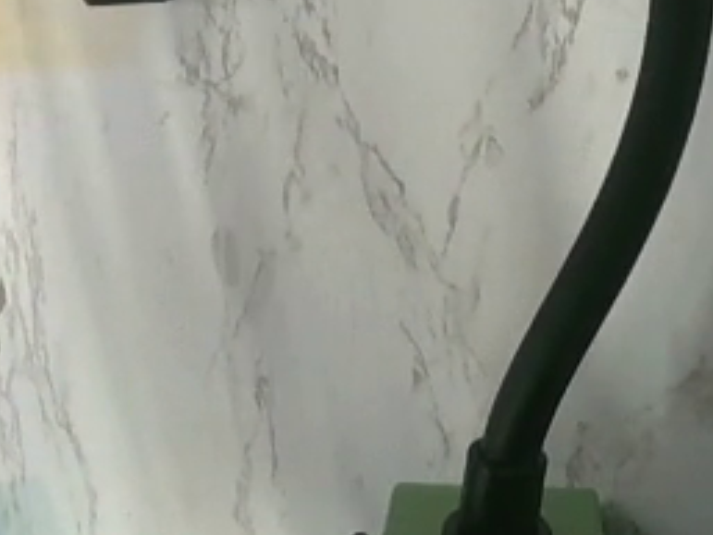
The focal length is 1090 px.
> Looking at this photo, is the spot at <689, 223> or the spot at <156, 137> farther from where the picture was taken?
The spot at <156, 137>
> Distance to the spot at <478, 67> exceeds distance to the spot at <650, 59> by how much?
4.6 cm
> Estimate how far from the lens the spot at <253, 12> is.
21.8 cm
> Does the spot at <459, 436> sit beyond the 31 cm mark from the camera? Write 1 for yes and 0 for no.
0
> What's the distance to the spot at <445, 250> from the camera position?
17.6 cm
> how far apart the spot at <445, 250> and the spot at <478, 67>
2.9 cm
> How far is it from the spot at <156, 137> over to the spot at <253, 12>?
5.8 cm
